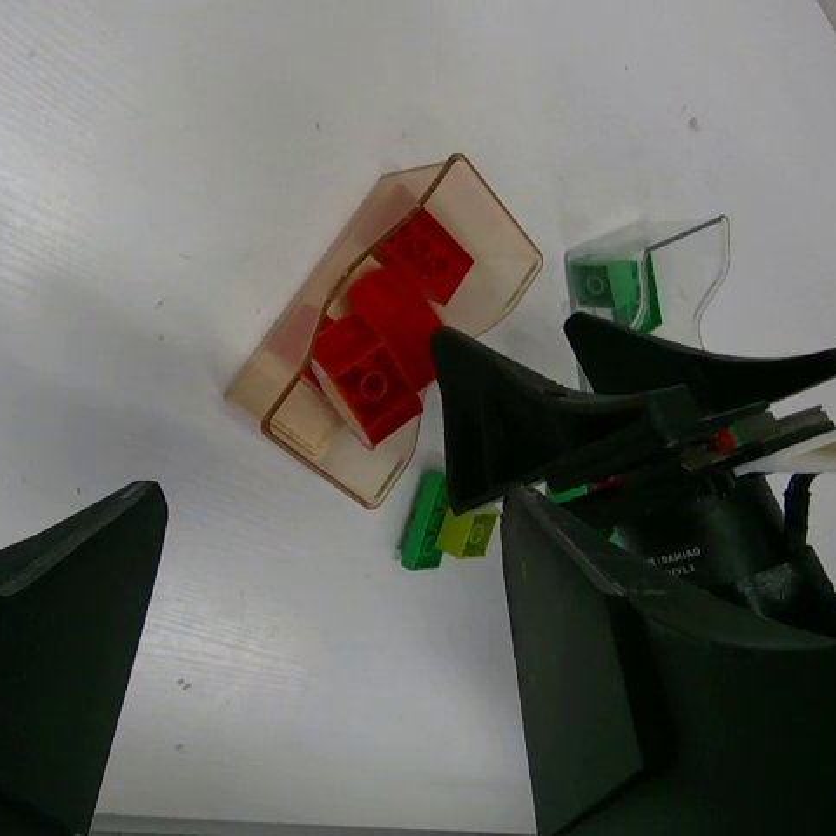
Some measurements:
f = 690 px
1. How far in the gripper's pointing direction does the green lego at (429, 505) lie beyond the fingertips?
about 147 mm
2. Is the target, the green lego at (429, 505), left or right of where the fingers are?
right
